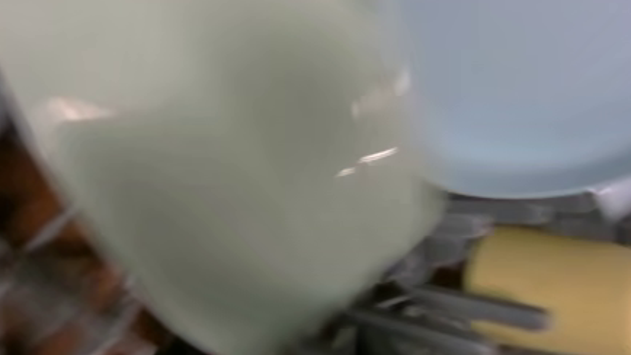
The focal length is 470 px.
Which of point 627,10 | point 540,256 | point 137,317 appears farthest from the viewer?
point 540,256

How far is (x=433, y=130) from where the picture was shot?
0.20 metres

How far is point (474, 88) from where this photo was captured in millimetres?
194

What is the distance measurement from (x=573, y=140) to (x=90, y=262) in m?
0.19

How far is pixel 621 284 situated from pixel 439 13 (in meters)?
0.17

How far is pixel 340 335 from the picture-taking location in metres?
0.26

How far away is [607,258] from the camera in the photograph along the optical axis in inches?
10.47

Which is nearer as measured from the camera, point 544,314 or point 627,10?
point 627,10

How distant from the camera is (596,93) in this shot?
0.570 feet

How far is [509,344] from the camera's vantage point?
0.28 meters

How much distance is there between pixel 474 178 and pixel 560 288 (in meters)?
0.11

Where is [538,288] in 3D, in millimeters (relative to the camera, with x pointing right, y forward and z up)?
(120, 265, -60)

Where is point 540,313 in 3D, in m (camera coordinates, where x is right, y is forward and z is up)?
(0.110, 0.240, -0.067)

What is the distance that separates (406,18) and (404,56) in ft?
0.07

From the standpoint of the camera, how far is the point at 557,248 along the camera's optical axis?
0.914ft

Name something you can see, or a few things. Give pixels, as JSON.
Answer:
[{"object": "pale green bowl", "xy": [211, 130]}]

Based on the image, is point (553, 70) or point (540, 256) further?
point (540, 256)

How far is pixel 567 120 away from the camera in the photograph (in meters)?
0.18
